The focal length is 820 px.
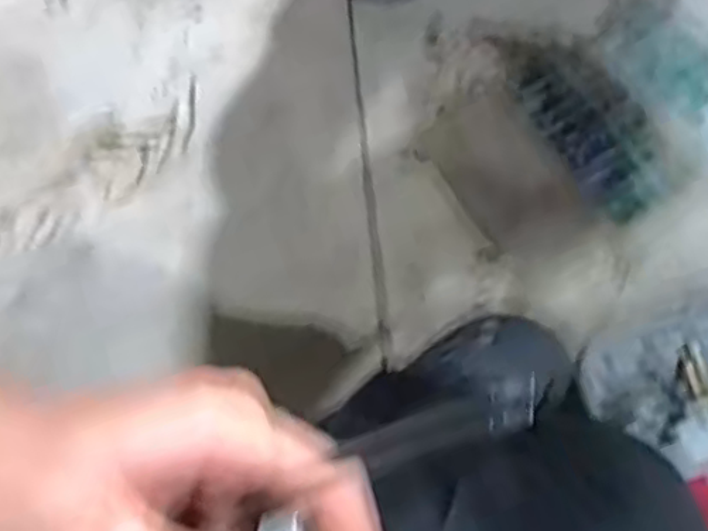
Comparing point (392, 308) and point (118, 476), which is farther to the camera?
point (392, 308)

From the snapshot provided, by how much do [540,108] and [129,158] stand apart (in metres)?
0.42

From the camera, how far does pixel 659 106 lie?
80.5 centimetres

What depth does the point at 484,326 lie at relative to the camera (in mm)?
733

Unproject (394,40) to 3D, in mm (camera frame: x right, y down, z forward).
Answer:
(45, -242, 882)

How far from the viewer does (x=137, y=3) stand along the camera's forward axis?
932mm

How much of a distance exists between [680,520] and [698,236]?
530 mm

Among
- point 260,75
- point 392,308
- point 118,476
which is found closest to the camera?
point 118,476

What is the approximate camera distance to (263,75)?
0.89 m

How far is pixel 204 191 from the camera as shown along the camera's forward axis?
854 mm

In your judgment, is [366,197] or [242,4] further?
[242,4]

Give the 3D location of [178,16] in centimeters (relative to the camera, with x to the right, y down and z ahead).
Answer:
(-18.2, -26.7, 92.0)

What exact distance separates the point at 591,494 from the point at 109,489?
0.18m

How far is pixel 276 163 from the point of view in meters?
0.86

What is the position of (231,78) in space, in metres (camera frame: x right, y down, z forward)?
(-0.125, -0.198, 0.899)

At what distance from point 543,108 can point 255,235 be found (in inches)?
12.48

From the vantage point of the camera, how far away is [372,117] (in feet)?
2.83

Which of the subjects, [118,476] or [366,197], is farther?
[366,197]

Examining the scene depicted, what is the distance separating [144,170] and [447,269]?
1.057ft

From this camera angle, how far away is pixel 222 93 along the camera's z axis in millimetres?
894

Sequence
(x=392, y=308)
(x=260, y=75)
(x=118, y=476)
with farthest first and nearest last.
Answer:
(x=260, y=75) → (x=392, y=308) → (x=118, y=476)

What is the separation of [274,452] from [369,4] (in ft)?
2.45

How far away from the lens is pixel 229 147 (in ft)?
2.85
